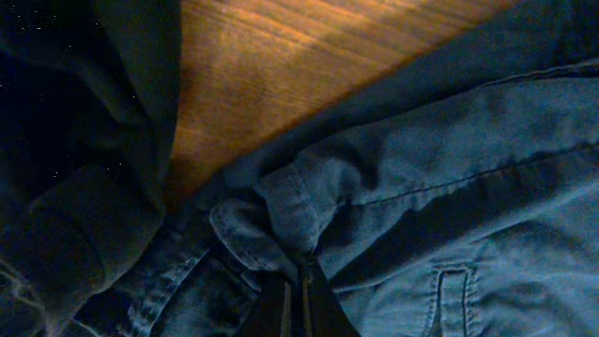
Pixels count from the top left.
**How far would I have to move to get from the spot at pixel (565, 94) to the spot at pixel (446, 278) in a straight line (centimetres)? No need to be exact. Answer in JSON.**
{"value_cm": 10}

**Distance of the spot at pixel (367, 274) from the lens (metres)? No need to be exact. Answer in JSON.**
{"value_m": 0.14}

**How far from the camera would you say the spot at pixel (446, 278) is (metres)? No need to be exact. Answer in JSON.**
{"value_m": 0.09}

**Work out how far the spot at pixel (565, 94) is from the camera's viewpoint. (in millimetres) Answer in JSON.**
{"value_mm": 127}

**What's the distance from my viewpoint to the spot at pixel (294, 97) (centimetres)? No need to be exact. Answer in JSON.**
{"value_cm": 13}

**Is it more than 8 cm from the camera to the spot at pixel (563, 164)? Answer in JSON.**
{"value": true}

